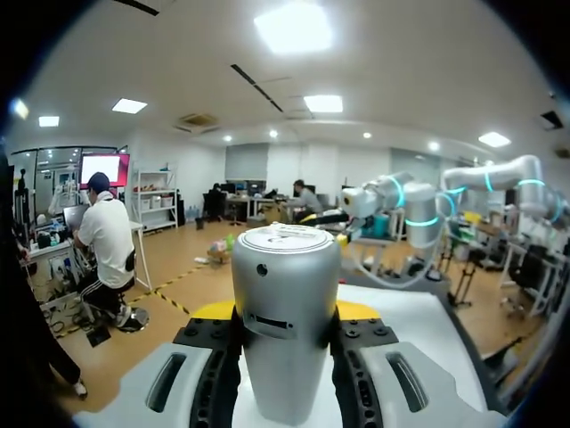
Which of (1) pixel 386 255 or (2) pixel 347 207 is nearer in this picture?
(2) pixel 347 207

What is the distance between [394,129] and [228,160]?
4971mm

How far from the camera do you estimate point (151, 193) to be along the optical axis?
375.9cm

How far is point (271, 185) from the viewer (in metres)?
5.551

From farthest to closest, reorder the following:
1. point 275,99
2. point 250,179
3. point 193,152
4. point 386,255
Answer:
point 250,179, point 193,152, point 386,255, point 275,99

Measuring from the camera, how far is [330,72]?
5.975 ft

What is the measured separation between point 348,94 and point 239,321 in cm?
318.0

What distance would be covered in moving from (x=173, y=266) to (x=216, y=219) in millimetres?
3285

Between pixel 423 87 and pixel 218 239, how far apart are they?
14.582 ft

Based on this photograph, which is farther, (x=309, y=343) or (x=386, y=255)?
(x=386, y=255)

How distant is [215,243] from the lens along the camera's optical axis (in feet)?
8.239

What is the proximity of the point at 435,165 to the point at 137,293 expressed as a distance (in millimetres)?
6777

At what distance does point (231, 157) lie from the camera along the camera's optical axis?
18.958 feet

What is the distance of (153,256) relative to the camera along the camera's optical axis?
7.991ft

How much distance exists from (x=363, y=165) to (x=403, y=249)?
2.512 meters

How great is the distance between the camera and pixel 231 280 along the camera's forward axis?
6.975ft

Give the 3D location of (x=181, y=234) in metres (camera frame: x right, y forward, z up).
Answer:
(-2.473, 3.803, -0.305)

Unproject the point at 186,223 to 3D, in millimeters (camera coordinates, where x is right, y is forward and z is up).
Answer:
(-2927, 4807, -76)

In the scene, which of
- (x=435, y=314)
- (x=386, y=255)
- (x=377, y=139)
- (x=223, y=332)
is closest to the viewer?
(x=223, y=332)

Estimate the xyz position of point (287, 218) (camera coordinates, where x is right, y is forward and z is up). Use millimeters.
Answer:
(-49, 3910, 55)

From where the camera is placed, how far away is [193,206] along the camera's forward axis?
5.080 metres

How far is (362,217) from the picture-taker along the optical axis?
0.460 metres

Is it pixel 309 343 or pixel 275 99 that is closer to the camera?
pixel 309 343
